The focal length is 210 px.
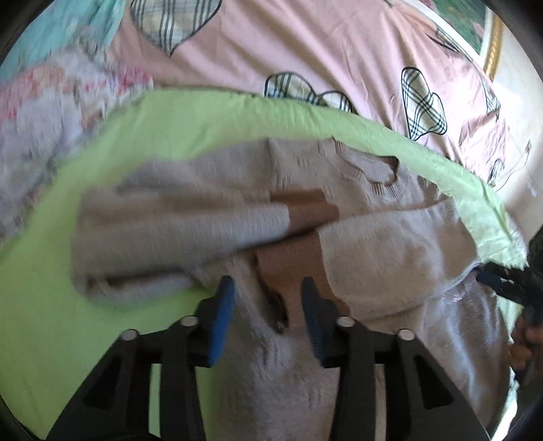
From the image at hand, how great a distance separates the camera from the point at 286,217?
179 millimetres

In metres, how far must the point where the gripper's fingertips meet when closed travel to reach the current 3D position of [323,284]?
0.064

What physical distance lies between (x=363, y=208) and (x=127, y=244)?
0.260m

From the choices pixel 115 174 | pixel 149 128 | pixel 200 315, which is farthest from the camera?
pixel 149 128

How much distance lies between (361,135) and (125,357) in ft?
1.554

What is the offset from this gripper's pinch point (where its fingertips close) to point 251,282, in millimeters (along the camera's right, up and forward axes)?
(-12, -6, 26)

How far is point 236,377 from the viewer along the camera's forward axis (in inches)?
4.68

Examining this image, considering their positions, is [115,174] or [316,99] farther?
[316,99]

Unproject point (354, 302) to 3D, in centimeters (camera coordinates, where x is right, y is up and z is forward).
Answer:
(7.7, -6.6, 16.9)

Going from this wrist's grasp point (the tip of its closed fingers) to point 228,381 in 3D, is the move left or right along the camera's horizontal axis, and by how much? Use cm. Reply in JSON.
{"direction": "left", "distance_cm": 2.8}

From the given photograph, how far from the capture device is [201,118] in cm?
29.7

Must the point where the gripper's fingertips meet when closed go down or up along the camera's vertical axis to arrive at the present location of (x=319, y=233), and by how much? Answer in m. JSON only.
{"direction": "up", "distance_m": 0.030}

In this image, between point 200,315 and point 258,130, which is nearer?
point 200,315

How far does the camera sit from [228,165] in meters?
0.238

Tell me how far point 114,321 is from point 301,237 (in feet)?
0.586

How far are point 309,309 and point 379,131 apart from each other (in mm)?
460

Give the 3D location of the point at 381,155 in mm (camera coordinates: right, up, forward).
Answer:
(228, 147, 363)

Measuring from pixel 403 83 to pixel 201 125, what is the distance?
438mm

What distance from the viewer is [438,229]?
27.5 cm

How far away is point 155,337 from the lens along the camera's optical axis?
0.070 metres

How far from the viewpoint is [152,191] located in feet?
0.588

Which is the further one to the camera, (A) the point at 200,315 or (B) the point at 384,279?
(B) the point at 384,279

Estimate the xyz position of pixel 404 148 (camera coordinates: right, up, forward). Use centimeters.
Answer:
(32.4, 19.1, 39.7)

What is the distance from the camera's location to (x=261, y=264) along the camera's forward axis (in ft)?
0.536

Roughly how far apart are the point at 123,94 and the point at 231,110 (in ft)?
0.791

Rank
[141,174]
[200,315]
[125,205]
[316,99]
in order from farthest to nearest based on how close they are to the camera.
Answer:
[316,99] → [141,174] → [125,205] → [200,315]

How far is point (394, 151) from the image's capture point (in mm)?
382
